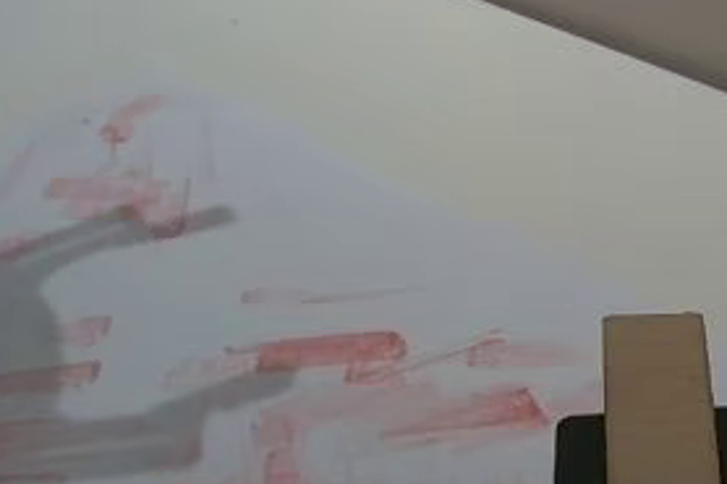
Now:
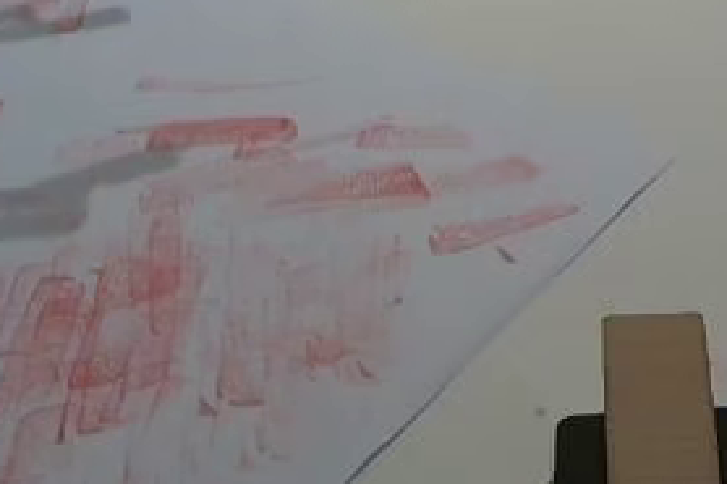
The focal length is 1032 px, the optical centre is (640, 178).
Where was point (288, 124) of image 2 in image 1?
[397, 340]
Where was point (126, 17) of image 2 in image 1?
[230, 217]
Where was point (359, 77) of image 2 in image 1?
[463, 284]
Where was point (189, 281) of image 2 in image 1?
out of view
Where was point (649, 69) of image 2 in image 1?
out of view
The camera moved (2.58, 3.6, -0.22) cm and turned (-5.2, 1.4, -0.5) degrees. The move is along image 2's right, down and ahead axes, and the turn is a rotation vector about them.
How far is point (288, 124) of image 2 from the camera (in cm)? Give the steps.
Match in image 1: (397, 340)
Lens distortion: small
Without the rotation = (397, 340) rotated by (5.2, -1.4, 0.5) degrees = (372, 244)
Parallax in y = 244 - 124 = 120 px
Pixels from centre = 244 - 178 = 66 px
Depth = (focal length * move down - pixels from centre * move ahead) / parallax = (1032 * 3.6 - 66 * (-0.22)) / 120 = (3715.2 - (-14.52)) / 120 = 3729.72 / 120 = 31.1 cm
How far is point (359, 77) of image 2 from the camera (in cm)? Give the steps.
Match in image 1: (463, 284)
Lens distortion: small
Without the rotation = (463, 284) rotated by (5.2, -1.4, 0.5) degrees = (437, 189)
Parallax in y = 189 - 77 = 112 px
Pixels from centre = 189 - 178 = 11 px
Depth = (focal length * move down - pixels from centre * move ahead) / parallax = (1032 * 3.6 - 11 * (-0.22)) / 112 = (3715.2 - (-2.42)) / 112 = 3717.62 / 112 = 33.2 cm
